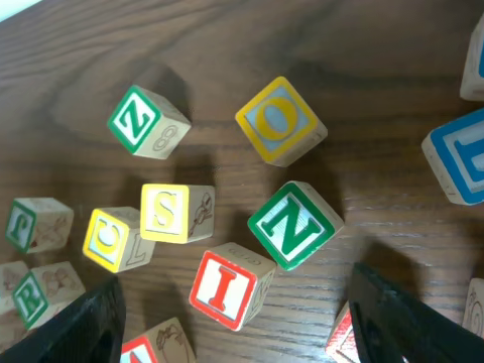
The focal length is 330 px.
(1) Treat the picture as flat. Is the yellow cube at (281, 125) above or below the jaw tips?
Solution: In the picture, the yellow cube at (281, 125) is above the jaw tips.
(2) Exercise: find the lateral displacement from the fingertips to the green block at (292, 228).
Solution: Best guess: 28 mm right.
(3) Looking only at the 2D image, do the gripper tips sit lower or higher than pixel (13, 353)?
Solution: In the 2D image, the gripper tips appear higher than pixel (13, 353).
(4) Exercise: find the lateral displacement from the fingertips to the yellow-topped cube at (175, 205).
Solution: Best guess: 27 mm left.
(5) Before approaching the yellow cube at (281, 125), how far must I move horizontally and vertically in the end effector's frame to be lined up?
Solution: The in-plane displacement from the gripper axis to the yellow cube at (281, 125) amounts to 24 mm right and 32 mm up.
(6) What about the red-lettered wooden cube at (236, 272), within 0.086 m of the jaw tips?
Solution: yes
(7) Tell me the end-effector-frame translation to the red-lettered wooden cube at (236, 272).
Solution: Move 4 mm right, 32 mm down and 50 mm forward.
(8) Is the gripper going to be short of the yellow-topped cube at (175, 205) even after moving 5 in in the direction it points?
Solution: no
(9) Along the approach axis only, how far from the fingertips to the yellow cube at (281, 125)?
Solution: Something like 72 mm.
